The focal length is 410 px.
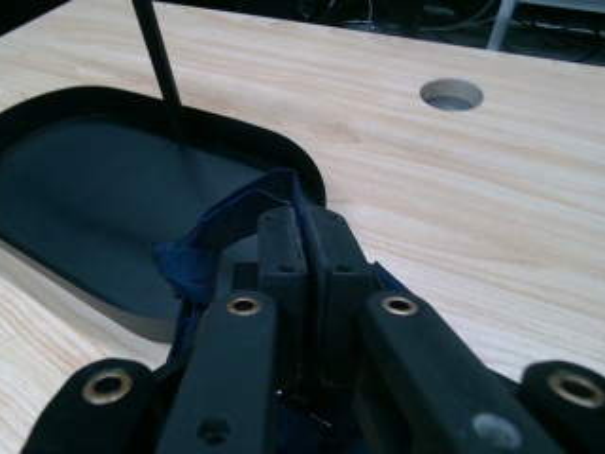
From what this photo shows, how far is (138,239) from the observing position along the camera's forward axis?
0.849 ft

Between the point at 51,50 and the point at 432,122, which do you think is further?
the point at 51,50

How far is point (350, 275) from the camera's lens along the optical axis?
79mm

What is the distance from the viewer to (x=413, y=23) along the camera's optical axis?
1.440 m

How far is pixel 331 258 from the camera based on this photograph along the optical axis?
8.4cm

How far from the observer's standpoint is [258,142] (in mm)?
290

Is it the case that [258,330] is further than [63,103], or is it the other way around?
[63,103]

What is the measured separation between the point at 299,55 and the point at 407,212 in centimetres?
22.5

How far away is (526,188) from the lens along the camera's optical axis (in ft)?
0.909

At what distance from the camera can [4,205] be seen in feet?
0.934

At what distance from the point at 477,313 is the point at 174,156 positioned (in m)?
0.231

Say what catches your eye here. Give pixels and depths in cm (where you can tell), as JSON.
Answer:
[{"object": "strap", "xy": [218, 227]}, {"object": "post", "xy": [157, 72], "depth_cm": 26.6}]

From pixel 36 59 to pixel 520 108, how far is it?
49.8cm

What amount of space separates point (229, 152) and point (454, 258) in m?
0.173

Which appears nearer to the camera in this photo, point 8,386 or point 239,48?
point 8,386

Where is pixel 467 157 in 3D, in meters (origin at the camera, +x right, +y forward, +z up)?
(0.115, 0.298, 0.048)

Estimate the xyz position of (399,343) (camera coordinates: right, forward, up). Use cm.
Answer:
(1.5, 6.4, -1.8)

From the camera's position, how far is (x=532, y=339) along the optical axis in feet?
0.690
